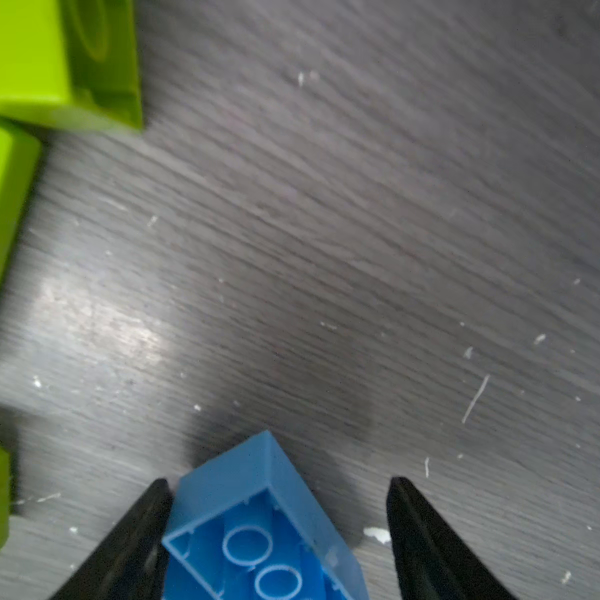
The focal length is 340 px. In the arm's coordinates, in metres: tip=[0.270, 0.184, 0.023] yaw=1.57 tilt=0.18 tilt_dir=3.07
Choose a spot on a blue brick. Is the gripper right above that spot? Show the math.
Blue brick: pixel (255, 519)
Spot straight below the gripper: (279, 495)
Offset right in the picture ~ -0.006 m
Offset up in the picture ~ 0.004 m
Picture right, in the arm's axes = (cos(yaw), sin(yaw)) = (cos(1.57), sin(1.57)) = (0.001, 1.000)
Picture up, in the arm's axes = (-sin(yaw), cos(yaw)) = (-1.000, 0.001)
Move = offset right * picture right + offset up * picture up = -0.006 * (0.001, 1.000) + 0.004 * (-1.000, 0.001) = (-0.004, -0.006) m
New position = tip + move = (0.270, 0.184) + (-0.004, -0.006) = (0.266, 0.178) m
Distance to move = sqrt((-0.004)**2 + (-0.006)**2) = 0.007 m
Lined up (within 0.02 m)? 0.007 < 0.02, so yes
